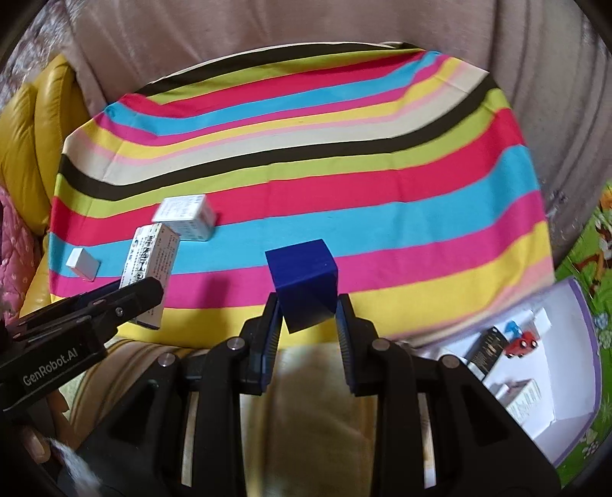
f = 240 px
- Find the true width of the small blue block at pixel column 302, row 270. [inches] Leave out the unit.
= 1.0
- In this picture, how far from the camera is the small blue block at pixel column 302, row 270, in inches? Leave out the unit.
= 3.7
